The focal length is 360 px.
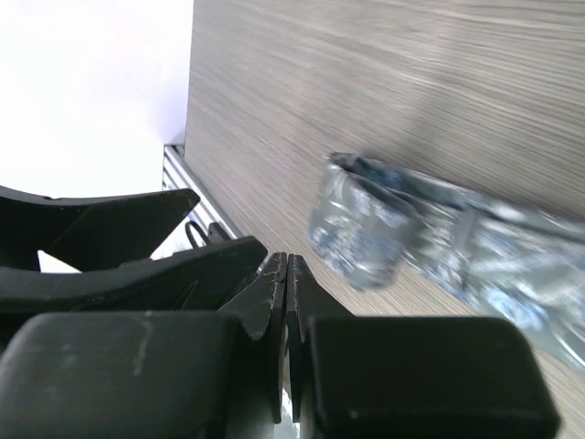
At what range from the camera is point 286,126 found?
0.330 meters

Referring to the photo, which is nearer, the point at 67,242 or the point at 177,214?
the point at 67,242

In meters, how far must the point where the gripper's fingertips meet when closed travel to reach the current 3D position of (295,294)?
0.049

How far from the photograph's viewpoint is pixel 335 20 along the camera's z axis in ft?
0.859

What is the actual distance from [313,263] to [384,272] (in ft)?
0.457

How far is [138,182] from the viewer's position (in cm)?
63.6

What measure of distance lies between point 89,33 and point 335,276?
0.442 meters

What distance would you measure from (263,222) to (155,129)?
1.053ft

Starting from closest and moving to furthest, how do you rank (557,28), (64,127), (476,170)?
(557,28) → (476,170) → (64,127)

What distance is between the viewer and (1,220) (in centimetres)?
17.8

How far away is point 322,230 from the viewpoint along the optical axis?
22.5cm

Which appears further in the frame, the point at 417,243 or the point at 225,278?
the point at 417,243

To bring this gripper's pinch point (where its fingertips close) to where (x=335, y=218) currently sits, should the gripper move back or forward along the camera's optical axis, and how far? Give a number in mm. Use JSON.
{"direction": "forward", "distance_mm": 68}

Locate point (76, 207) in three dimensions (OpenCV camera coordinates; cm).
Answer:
(-11.9, -0.6, 19.5)

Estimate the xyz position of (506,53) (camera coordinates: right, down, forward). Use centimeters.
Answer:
(10.6, -8.2, 17.5)

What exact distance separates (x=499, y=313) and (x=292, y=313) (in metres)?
0.153

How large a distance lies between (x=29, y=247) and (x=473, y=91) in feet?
0.828

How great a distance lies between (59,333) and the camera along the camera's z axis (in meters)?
0.034

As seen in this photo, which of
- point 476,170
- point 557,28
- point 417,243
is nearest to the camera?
point 557,28

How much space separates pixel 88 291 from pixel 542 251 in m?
0.192

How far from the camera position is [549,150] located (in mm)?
168

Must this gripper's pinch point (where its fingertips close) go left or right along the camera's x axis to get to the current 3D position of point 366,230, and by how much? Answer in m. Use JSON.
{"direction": "right", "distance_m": 0.043}

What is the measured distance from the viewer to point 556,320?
17.2 cm

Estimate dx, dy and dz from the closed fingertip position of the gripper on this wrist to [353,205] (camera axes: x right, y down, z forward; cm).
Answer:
(3.7, -2.6, 5.5)

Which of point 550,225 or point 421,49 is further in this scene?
point 421,49

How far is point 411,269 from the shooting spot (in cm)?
24.3

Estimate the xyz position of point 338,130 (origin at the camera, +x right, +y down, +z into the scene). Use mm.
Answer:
(35, -69, 278)
